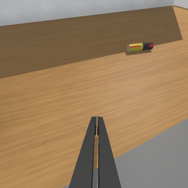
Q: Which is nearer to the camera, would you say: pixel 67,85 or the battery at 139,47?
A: Going with pixel 67,85.
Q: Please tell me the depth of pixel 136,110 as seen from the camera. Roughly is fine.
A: 13 centimetres or so.
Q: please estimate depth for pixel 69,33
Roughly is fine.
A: It's about 29 centimetres away.
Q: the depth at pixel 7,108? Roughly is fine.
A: About 14 centimetres.
